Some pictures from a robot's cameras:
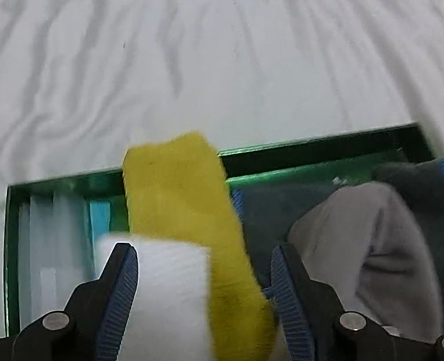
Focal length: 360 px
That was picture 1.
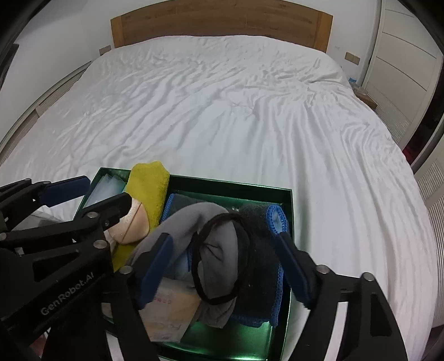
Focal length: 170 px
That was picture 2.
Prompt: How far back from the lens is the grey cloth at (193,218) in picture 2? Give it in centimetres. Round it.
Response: 14

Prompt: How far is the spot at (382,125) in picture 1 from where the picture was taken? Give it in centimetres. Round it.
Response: 26

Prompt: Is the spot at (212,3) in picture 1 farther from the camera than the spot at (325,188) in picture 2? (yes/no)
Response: yes

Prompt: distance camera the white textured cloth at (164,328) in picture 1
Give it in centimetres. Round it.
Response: 15

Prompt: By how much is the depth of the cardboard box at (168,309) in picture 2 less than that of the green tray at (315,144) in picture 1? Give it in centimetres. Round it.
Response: 12

